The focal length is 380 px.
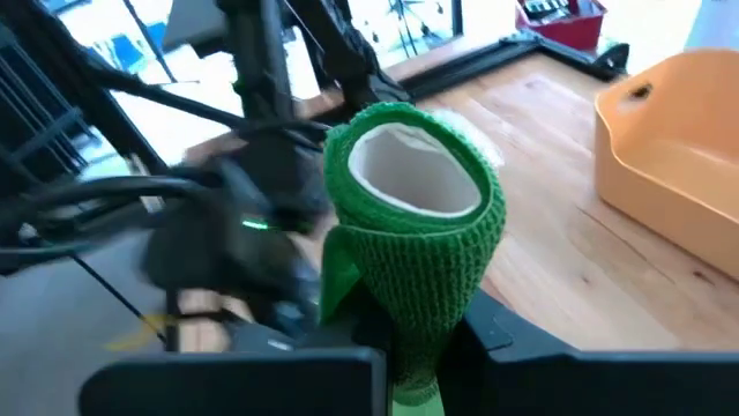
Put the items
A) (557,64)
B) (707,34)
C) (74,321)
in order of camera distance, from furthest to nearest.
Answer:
(707,34)
(74,321)
(557,64)

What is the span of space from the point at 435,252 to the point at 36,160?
2828 mm

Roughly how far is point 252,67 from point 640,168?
0.459 meters

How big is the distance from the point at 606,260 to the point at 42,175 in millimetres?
2786

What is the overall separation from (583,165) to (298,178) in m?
0.395

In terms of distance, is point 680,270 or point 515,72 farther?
point 515,72

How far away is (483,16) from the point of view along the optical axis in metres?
2.577

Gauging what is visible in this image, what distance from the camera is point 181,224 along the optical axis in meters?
0.191

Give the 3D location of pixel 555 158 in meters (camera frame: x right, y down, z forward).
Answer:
(0.246, -0.069, 0.506)

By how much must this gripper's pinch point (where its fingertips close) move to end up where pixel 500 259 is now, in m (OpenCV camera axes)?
(0.129, 0.037, 0.306)

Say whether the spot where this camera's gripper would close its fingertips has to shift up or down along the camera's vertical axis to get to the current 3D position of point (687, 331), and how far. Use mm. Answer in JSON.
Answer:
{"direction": "down", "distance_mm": 88}

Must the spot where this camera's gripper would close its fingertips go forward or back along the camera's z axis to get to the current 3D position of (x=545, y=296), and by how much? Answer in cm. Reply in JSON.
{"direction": "forward", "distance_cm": 26.5}

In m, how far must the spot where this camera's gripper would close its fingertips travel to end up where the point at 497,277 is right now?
0.320

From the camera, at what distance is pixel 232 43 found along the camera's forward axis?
0.285 m

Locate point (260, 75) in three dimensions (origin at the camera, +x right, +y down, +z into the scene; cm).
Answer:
(-8.9, -10.3, 28.6)

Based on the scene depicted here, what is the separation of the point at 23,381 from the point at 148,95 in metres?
1.471

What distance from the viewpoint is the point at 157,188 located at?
202 millimetres

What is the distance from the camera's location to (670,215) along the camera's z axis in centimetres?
36.1

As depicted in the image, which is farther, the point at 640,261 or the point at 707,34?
the point at 707,34

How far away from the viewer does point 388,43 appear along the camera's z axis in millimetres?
2601

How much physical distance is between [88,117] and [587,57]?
0.775 m

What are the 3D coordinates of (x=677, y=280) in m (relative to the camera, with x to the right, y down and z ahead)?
(0.291, 0.068, 0.356)

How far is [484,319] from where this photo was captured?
68 mm

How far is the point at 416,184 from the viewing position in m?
0.076

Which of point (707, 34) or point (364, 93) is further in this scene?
point (707, 34)

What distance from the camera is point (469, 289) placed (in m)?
0.070

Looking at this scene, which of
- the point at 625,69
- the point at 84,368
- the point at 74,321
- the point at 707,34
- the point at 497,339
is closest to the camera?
the point at 497,339
